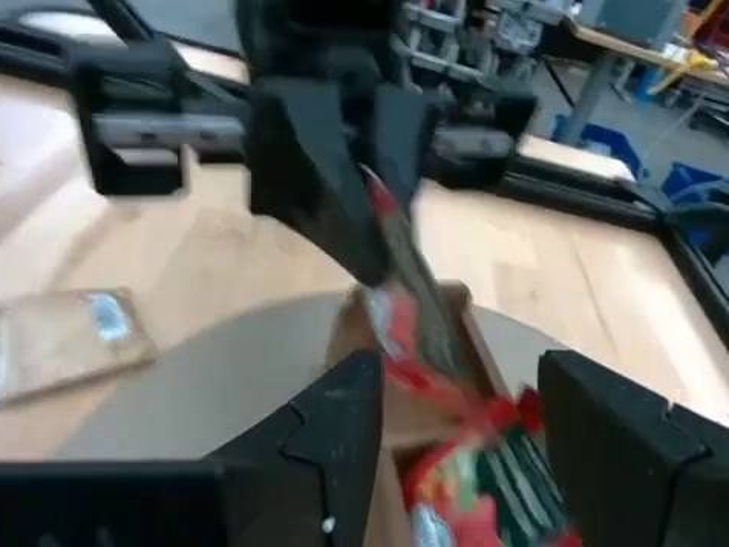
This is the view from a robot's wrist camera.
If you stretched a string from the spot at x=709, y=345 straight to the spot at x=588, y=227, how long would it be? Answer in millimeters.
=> 161 mm
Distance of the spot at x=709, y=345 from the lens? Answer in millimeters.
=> 382 mm
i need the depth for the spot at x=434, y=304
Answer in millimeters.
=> 142 mm
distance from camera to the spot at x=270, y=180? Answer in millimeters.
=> 194 mm
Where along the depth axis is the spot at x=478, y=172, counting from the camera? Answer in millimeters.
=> 247 mm
